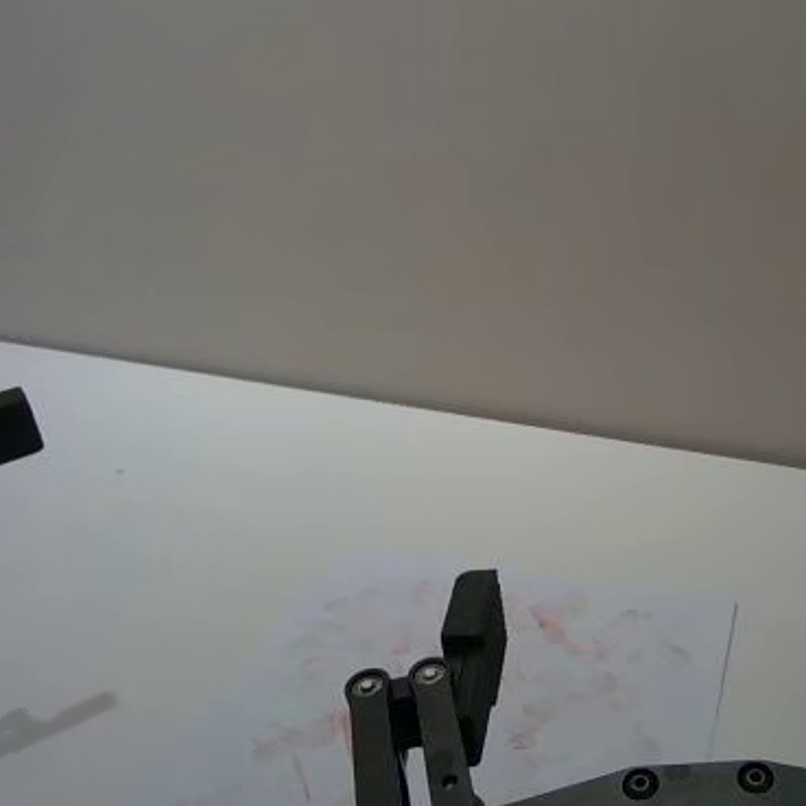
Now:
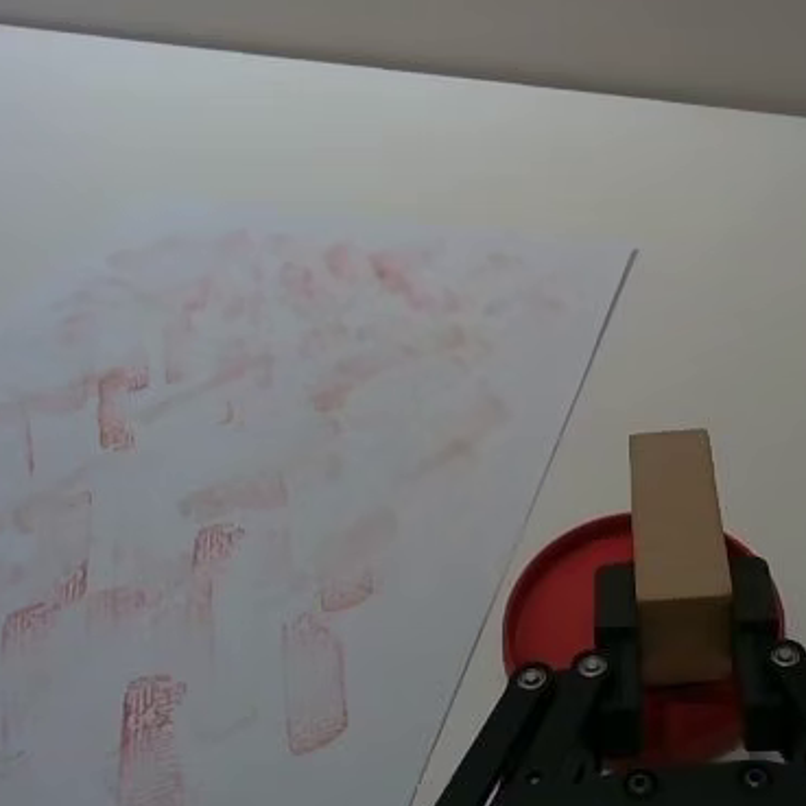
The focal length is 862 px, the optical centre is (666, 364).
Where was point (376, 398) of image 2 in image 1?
[558, 738]
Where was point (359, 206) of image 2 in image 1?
[511, 559]
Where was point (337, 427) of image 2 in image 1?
[533, 764]
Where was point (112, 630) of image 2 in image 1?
out of view
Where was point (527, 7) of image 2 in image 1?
[626, 382]
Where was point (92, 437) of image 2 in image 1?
[348, 770]
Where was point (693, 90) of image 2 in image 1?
[756, 449]
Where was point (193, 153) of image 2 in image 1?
[370, 505]
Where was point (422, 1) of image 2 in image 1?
[541, 374]
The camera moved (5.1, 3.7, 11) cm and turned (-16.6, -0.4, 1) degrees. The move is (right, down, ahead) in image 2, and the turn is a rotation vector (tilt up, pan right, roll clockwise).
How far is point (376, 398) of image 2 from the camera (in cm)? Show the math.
Same point in image 1: (558, 738)
Lens distortion: small
Without the rotation = (558, 738) rotated by (16.6, 0.4, -1) degrees = (576, 469)
Shift in x = 576 − 376 = 200 px
Pixels from centre = 576 − 666 = -90 px
Depth = (focal length × move right − pixels from centre × move ahead) ÷ shift = (862 × 5.1 − (-90) × 11) ÷ 200 = (4396.2 − (-990)) ÷ 200 = 5386.2 ÷ 200 = 26.9 cm
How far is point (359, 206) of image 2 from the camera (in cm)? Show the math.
Same point in image 1: (511, 559)
Lens distortion: small
Without the rotation = (511, 559) rotated by (16.6, 0.4, -1) degrees = (522, 308)
Shift in x = 522 − 359 = 163 px
Pixels from centre = 522 − 666 = -144 px
Depth = (focal length × move right − pixels from centre × move ahead) ÷ shift = (862 × 5.1 − (-144) × 11) ÷ 163 = (4396.2 − (-1584)) ÷ 163 = 5980.2 ÷ 163 = 36.7 cm
